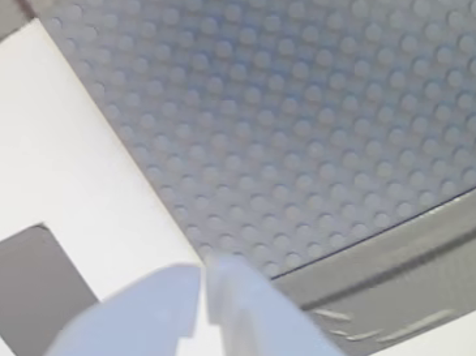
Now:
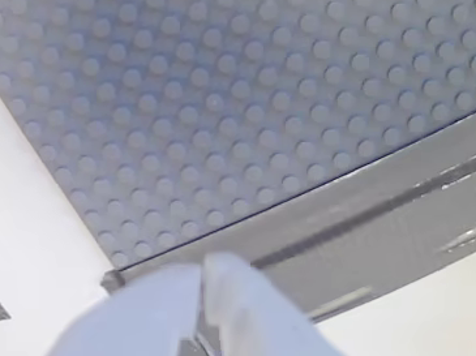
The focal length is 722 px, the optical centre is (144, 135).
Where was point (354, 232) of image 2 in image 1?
[436, 261]
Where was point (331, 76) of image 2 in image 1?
[417, 125]
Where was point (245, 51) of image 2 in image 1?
[343, 105]
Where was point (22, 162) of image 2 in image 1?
[144, 202]
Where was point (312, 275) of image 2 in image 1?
[399, 299]
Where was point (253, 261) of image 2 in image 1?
[348, 287]
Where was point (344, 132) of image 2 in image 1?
[428, 174]
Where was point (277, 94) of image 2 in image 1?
[370, 142]
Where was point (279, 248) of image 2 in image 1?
[371, 276]
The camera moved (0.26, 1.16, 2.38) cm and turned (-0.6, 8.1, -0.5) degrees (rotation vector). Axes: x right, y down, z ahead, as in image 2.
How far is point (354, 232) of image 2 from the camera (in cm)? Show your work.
Match in image 1: (436, 261)
Lens distortion: too large to triangulate
Depth by eye ≈ 20.7 cm
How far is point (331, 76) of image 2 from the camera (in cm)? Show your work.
Match in image 1: (417, 125)
Lens distortion: too large to triangulate
Depth by eye ≈ 18.7 cm
